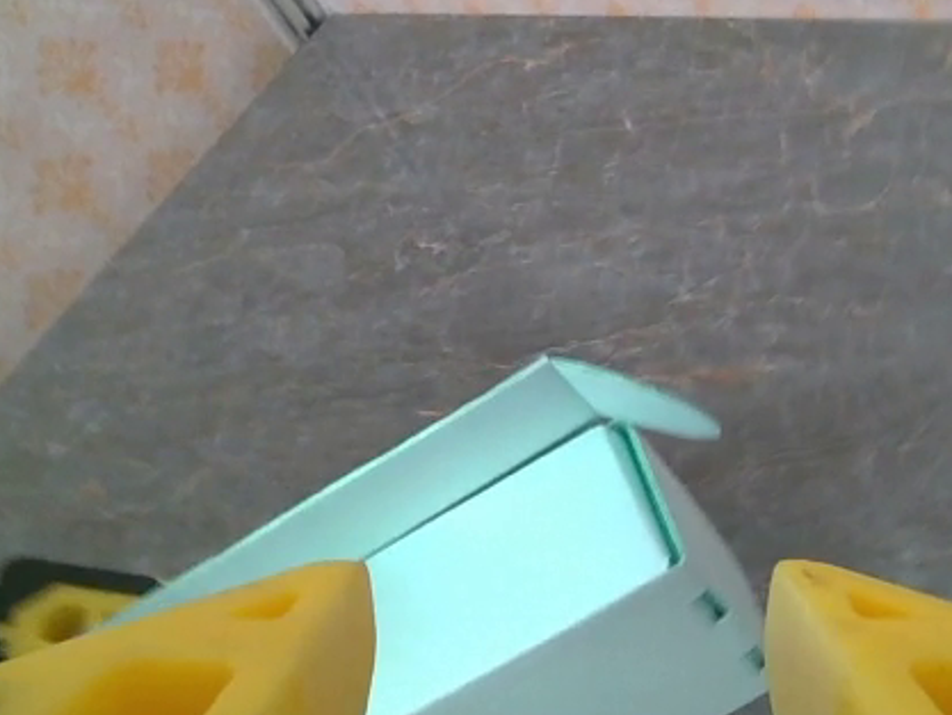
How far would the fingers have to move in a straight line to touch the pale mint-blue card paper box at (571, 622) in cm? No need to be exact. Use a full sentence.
The gap from the gripper tips to the pale mint-blue card paper box is around 10 centimetres.
